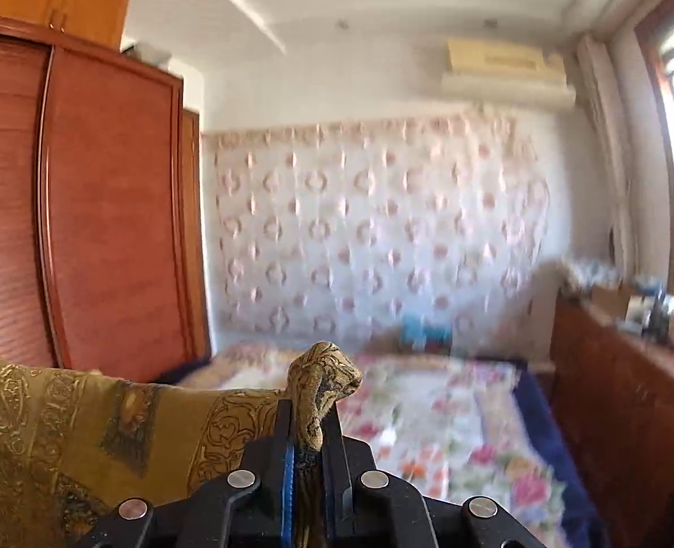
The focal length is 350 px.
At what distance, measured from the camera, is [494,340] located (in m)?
2.117

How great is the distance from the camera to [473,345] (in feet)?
7.059

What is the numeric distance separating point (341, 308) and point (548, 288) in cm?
140.7

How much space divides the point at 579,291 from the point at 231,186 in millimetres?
2368

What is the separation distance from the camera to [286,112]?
2300mm

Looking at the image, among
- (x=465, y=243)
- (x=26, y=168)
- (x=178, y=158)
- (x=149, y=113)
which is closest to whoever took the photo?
(x=26, y=168)

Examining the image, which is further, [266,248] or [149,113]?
[266,248]

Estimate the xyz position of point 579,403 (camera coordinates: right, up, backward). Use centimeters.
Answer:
(129.1, -60.9, -142.8)

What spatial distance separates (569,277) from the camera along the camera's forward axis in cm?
174.5

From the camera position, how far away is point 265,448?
0.084 m

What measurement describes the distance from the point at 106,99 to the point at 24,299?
77.5 centimetres

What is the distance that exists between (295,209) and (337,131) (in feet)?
1.986

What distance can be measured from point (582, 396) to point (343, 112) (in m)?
2.215

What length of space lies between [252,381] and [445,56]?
7.653ft

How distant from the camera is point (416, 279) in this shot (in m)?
2.234

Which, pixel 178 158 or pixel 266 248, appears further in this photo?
pixel 266 248

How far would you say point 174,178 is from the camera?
143.2 cm

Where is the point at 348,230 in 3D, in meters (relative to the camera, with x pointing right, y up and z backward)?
(0.079, 0.285, -2.285)

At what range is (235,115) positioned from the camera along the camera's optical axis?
93.62 inches

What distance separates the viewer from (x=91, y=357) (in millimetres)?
958

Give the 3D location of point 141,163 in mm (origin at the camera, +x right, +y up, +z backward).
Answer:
(-769, 473, -1218)

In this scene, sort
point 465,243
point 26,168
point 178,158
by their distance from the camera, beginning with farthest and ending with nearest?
point 465,243
point 178,158
point 26,168
